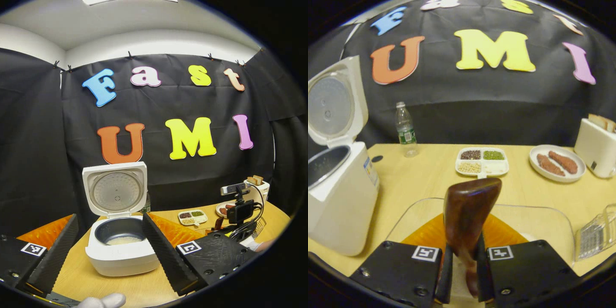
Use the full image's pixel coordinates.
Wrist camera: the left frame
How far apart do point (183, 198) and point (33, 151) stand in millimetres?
991

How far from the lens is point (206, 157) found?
897 millimetres

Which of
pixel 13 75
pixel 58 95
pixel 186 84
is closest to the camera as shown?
pixel 13 75

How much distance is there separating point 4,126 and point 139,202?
0.759m

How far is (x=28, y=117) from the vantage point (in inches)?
19.22

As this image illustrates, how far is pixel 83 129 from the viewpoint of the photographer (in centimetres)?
80.8

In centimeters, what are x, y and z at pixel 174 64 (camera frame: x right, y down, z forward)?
(22.9, -79.2, 86.9)

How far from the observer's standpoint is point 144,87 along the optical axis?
0.851 meters

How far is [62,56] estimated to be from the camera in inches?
33.50

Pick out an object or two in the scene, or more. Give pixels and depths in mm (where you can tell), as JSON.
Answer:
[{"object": "wooden table", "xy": [80, 274]}, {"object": "rice cooker", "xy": [120, 239], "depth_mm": 427}, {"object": "stand", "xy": [239, 209]}]

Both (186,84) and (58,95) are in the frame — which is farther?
(186,84)

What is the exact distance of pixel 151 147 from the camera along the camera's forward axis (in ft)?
2.802

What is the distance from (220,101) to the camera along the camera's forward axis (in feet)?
2.891

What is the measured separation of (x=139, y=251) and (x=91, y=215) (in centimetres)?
71.2

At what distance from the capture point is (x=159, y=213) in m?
0.707

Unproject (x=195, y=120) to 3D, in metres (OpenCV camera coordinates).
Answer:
(0.293, -0.249, 0.885)

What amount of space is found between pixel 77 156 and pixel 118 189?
0.515m

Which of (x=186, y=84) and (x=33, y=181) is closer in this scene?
(x=33, y=181)
